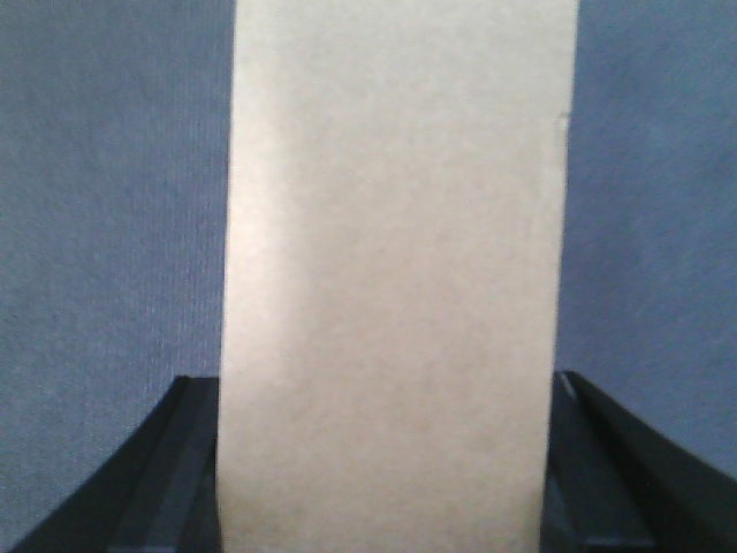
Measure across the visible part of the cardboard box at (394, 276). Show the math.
Physical size ~ 4.5 cm
Opposite edges: (226, 269), (557, 283)
Apparent size = sqrt((557 - 226)**2 + (283 - 269)**2) = 331 px
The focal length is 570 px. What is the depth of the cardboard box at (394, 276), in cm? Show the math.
Distance from the camera = focal length * physical size / apparent size = 570 * 4.5 / 331 = 7.7 cm
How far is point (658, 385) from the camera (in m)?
0.256
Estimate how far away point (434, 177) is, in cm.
7.7
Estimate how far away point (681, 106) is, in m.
0.252
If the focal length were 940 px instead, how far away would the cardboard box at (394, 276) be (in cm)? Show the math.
Distance from the camera = focal length * physical size / apparent size = 940 * 4.5 / 331 = 12.8 cm
